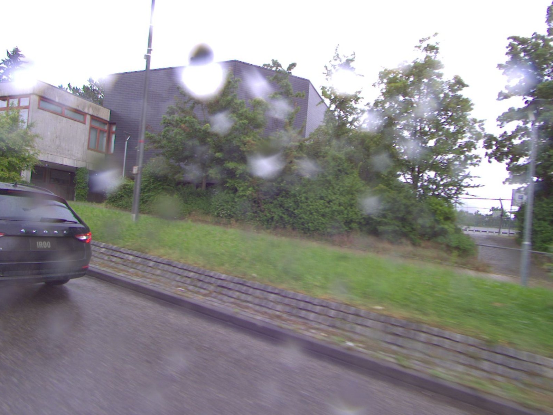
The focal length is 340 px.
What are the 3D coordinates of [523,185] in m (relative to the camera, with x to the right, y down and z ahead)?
(10.16, -0.87, 13.94)

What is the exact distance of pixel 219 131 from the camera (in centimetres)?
1583

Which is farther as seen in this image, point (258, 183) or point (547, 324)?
point (258, 183)

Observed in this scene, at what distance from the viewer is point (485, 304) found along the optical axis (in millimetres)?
4677

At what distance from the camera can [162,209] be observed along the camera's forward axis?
16742 mm

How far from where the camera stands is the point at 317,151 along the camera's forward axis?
16.3 meters

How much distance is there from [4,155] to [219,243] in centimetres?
1106

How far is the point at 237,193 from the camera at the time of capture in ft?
52.2

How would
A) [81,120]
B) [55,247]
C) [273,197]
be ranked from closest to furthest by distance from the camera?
[55,247] → [273,197] → [81,120]

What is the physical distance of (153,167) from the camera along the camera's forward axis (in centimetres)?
1617

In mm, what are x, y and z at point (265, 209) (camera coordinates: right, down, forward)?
(-476, 75, 14957)

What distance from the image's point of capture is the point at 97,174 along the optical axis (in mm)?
29037

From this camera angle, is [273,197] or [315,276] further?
[273,197]

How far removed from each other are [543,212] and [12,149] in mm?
21298

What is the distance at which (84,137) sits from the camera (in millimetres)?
25792

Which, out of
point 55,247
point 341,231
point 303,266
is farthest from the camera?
point 341,231

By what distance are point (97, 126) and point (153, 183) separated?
43.9ft

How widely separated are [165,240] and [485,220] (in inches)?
1888

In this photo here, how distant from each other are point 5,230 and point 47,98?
24.0 metres

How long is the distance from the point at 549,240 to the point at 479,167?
517 centimetres

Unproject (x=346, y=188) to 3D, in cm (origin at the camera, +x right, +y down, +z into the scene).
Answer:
(300, -76, 1447)

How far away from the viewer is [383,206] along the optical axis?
15.2 metres
